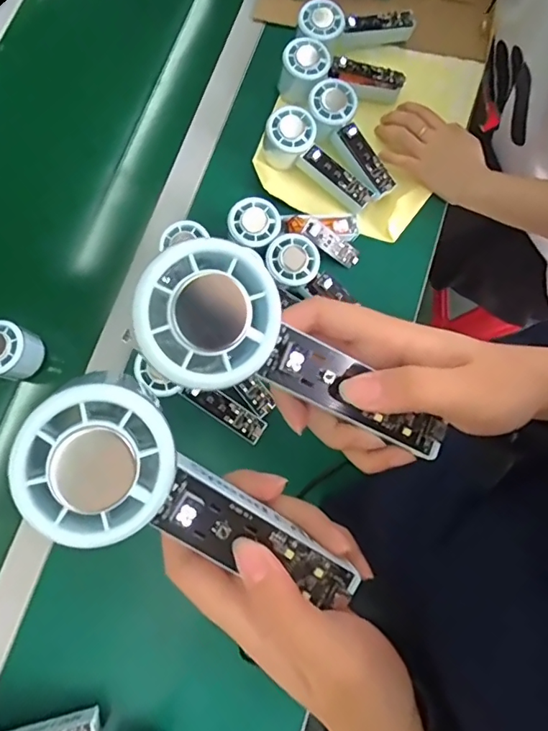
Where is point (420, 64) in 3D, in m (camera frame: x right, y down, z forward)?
(0.190, -0.390, 0.599)

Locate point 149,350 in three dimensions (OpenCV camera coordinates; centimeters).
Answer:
(-4.6, -0.6, 17.9)

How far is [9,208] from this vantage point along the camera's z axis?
0.659m

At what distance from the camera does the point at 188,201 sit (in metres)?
0.580

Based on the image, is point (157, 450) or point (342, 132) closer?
point (157, 450)

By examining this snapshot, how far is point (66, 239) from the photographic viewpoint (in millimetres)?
729

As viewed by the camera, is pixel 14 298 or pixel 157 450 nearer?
pixel 157 450

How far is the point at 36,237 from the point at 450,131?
1.949 ft

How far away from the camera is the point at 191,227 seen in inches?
20.10

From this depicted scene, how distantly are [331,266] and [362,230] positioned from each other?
66mm

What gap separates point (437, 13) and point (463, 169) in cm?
24.6

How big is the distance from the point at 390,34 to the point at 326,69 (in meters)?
0.120

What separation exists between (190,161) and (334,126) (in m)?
0.183

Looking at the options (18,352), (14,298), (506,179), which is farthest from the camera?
(14,298)

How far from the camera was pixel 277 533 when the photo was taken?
0.220 meters

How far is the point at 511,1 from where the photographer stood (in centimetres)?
56.0

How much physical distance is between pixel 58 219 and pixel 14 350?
31.1 centimetres

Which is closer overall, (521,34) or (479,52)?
(521,34)

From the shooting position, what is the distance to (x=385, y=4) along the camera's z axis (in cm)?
61.5

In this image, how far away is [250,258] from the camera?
19.0cm

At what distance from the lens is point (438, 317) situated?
1.164 metres

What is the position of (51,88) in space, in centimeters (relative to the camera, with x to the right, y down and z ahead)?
(-33.2, -41.3, 65.3)

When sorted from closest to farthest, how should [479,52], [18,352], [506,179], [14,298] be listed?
[18,352]
[506,179]
[479,52]
[14,298]
